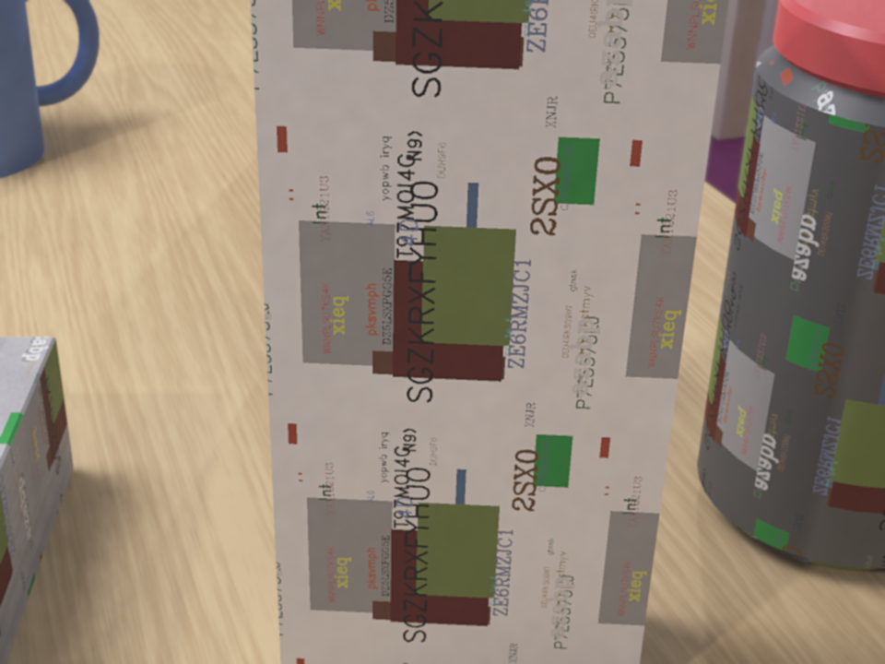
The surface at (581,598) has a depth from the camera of 30.6cm.
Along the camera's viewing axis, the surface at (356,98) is 24.8cm out.
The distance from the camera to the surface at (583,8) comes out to 23.8cm.
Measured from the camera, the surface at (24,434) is 34.4cm away.
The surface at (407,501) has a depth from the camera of 29.4cm.
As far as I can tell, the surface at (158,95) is 70.0cm from the camera.
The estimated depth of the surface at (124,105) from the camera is 68.5cm.
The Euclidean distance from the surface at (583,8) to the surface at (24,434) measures 19.3cm.
